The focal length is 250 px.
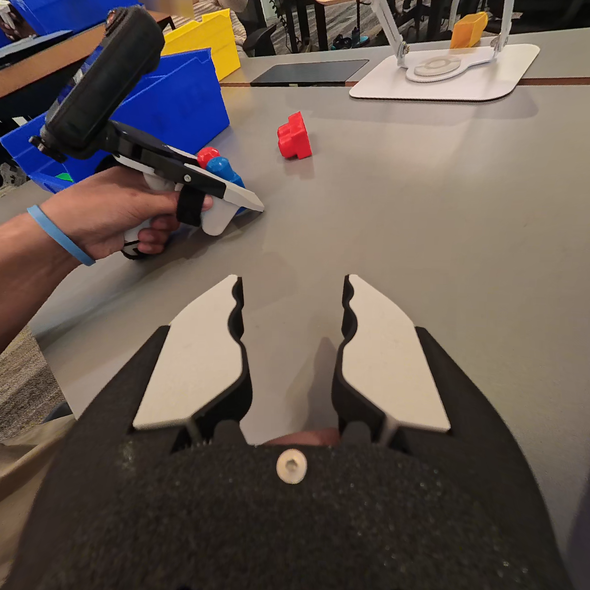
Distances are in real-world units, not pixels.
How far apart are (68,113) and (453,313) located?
315 mm

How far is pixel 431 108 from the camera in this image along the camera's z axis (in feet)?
1.097

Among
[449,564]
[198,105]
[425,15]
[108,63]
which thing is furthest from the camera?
[425,15]

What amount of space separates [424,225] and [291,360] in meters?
0.171

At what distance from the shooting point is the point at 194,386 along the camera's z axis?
2.72 inches

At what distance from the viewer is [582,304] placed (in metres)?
0.160

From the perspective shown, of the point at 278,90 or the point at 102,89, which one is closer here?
the point at 102,89

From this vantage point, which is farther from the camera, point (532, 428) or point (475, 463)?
point (532, 428)

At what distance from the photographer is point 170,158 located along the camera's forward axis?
0.226m

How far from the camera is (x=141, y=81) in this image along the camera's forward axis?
490 mm

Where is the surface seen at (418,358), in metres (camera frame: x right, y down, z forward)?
(0.039, 0.020, 0.078)

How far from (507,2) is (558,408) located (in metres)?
0.422

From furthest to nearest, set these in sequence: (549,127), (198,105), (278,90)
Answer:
(278,90) > (198,105) > (549,127)

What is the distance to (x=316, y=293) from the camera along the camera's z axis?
213 millimetres

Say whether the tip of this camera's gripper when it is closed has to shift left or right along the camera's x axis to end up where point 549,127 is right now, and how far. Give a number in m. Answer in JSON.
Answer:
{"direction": "right", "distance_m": 0.268}

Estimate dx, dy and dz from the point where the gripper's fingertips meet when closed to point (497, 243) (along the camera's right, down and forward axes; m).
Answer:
(0.163, -0.032, 0.055)

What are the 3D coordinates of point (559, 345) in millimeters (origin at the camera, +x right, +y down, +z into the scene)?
(161, 31, 151)

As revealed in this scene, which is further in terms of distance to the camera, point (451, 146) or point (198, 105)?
point (198, 105)

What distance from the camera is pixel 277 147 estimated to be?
0.374 meters

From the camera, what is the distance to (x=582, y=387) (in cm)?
13.7

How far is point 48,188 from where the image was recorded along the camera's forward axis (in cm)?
38.0

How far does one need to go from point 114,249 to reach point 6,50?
63.7cm

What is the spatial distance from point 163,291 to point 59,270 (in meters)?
0.088

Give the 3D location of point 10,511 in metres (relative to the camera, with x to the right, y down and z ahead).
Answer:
(-0.225, 0.172, 0.196)

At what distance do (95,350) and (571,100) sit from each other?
0.565 meters

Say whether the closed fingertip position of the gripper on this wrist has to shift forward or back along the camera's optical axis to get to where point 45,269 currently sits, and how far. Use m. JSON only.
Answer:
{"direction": "forward", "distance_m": 0.076}

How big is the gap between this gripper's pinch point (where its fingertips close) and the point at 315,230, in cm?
12.9
